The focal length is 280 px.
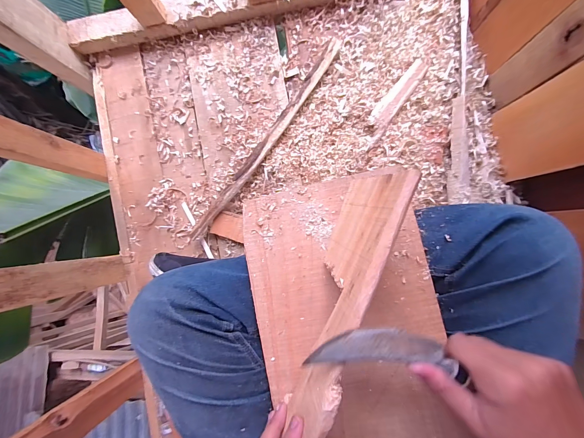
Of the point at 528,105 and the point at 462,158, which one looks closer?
the point at 528,105

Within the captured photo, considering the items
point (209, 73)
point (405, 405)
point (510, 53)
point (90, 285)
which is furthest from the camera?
point (209, 73)

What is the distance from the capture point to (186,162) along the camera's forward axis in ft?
1.794

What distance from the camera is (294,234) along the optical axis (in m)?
0.335

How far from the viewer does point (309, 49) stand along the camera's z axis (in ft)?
1.731

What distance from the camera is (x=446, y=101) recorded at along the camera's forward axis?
49.0cm

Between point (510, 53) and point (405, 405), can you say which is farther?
point (510, 53)

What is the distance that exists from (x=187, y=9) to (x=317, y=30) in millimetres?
233

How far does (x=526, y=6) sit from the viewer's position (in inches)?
14.96

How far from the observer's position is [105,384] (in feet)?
1.542

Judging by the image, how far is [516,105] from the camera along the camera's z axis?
0.424m

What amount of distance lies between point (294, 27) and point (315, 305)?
19.69 inches

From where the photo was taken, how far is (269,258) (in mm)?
336

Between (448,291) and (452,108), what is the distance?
0.331 metres

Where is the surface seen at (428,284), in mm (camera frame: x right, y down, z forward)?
(151, 72, 314)

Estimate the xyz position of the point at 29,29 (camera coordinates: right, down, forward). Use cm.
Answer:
(-41.1, -29.7, 44.6)

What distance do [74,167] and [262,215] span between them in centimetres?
37.6

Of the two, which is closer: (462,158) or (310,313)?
(310,313)

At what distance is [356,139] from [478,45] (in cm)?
25.1

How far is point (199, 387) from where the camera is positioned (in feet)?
1.052

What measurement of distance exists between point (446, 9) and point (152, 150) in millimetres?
588

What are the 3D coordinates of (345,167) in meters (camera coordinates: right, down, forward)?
(0.096, -0.093, 0.512)

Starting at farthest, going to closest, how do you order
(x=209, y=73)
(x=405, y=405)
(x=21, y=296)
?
(x=209, y=73)
(x=21, y=296)
(x=405, y=405)
